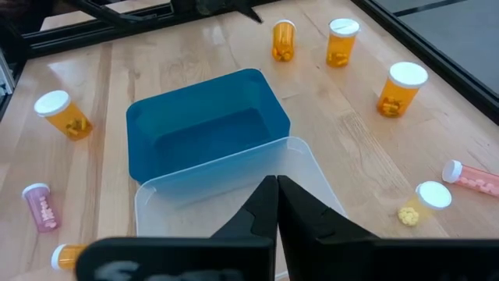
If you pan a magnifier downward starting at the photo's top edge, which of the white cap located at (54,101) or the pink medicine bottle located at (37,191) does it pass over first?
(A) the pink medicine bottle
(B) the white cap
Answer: B
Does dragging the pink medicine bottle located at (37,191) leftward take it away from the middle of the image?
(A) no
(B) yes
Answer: B
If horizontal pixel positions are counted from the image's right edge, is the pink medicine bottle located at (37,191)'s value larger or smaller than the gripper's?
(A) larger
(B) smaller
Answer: A
